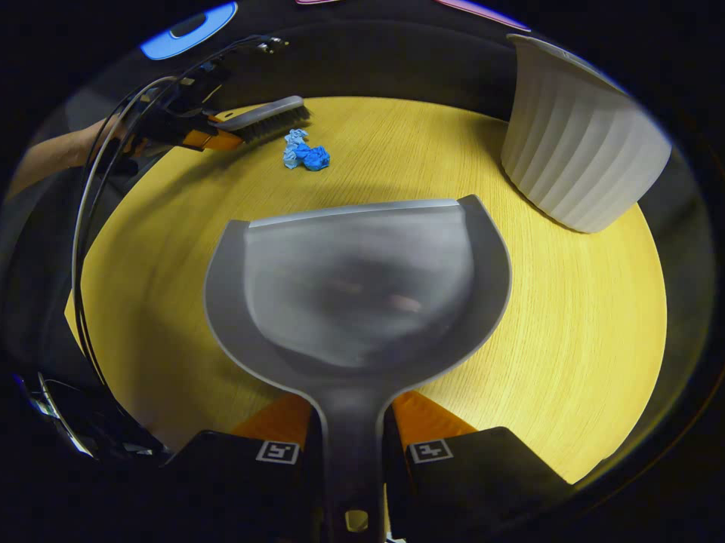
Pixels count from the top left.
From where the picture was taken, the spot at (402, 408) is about 9.9 cm away.
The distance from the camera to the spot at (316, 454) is 6.3 cm.
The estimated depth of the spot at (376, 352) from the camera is 14.8 cm.
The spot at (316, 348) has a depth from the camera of 15.1 cm.
